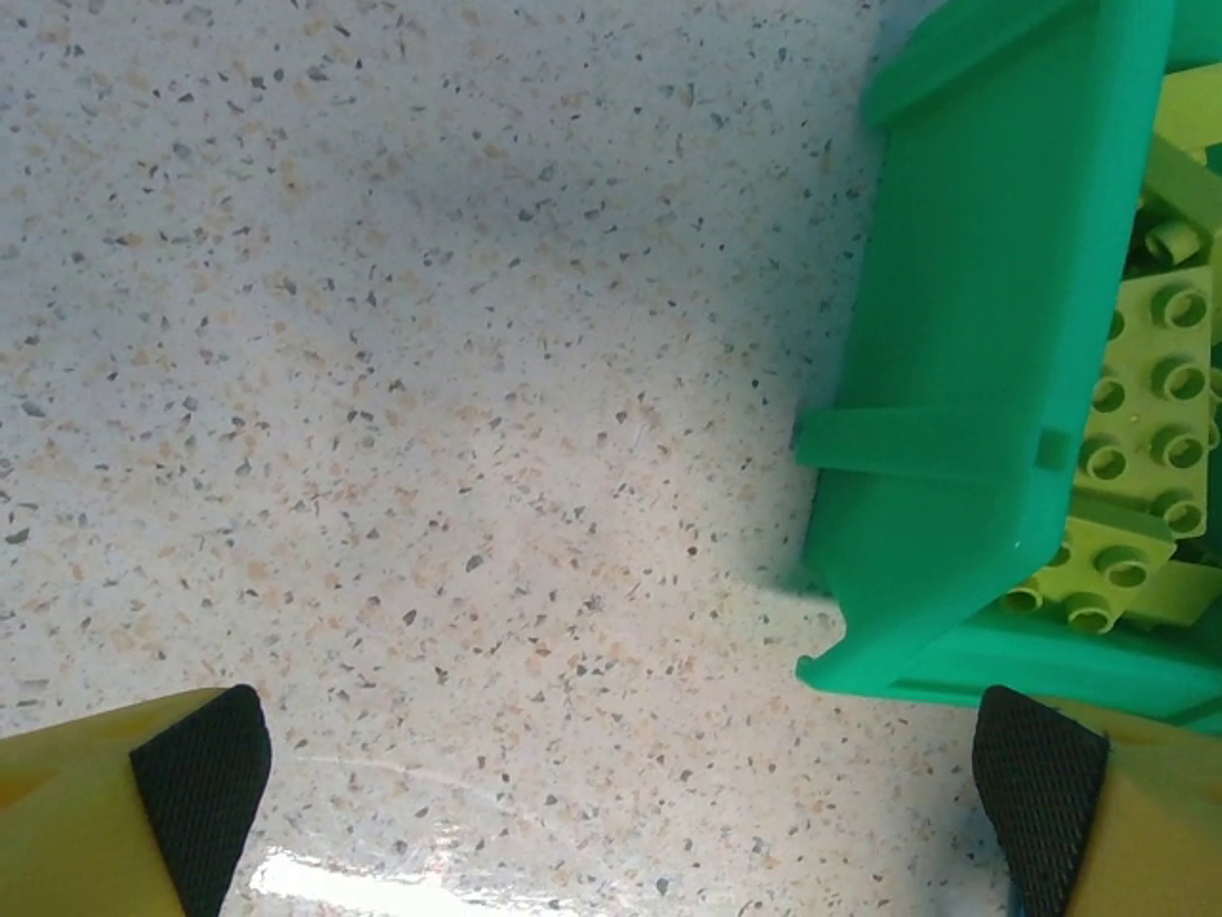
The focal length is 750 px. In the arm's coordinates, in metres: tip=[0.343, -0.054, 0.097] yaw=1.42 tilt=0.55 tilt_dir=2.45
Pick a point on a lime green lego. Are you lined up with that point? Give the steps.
Lime green lego: at (1142, 449)
Spot straight below the gripper: (512, 599)
Error right in the image ≈ 0.134 m
Error up in the image ≈ 0.036 m
Image right, in the arm's axes = (cos(yaw), sin(yaw)) = (cos(1.42), sin(1.42)) = (0.150, 0.989)
Image up, in the arm's axes = (-sin(yaw), cos(yaw)) = (-0.989, 0.150)
Move = error right × image right + error up × image up = 0.134 × (0.150, 0.989) + 0.036 × (-0.989, 0.150) = (-0.016, 0.138) m
New position = tip + move = (0.343, -0.054) + (-0.016, 0.138) = (0.327, 0.084) m
Distance to move = √((-0.016)² + 0.138²) = 0.139 m
Lined up (within 0.02 m)? 0.139 ≥ 0.02, so no
